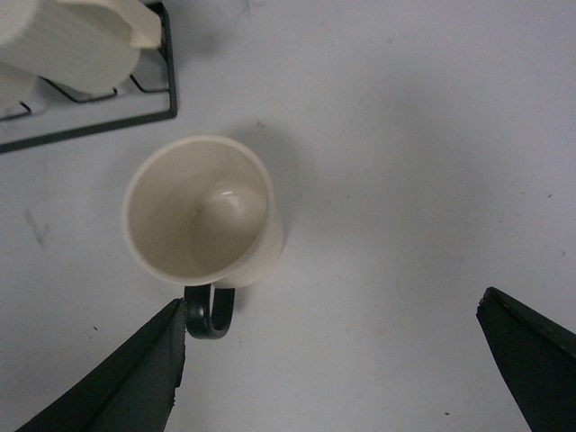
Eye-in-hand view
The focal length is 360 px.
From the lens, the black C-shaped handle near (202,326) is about 8.4 inches away.
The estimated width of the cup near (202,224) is 3.6 inches.
